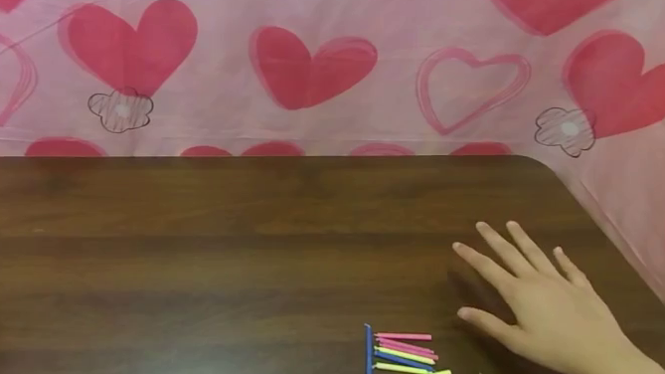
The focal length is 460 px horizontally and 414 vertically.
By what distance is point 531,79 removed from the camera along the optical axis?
2.101 ft

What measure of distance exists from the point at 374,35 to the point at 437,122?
209 mm

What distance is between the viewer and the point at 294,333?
504 mm

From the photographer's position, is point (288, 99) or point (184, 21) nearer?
point (184, 21)

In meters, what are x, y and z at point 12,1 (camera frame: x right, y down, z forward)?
(-0.340, -0.216, 0.420)

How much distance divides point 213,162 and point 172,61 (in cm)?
18.8

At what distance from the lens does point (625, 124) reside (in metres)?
0.628

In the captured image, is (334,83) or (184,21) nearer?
(184,21)

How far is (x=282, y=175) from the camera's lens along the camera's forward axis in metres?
0.663

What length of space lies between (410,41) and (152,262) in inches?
16.51

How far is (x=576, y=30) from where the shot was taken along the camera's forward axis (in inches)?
22.89

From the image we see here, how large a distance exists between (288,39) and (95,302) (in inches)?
15.14

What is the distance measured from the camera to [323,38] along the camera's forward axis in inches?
20.38

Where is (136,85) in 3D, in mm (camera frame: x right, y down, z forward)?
(-247, -140, 540)

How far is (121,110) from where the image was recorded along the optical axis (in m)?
0.563

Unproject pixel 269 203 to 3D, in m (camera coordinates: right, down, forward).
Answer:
(-0.085, 0.024, 0.621)

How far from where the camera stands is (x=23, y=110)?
54.1 cm

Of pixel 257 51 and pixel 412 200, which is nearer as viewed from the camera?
pixel 257 51

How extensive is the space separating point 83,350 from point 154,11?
0.393 metres

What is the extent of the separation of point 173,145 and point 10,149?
0.747 ft

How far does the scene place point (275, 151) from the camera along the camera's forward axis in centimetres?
67.8
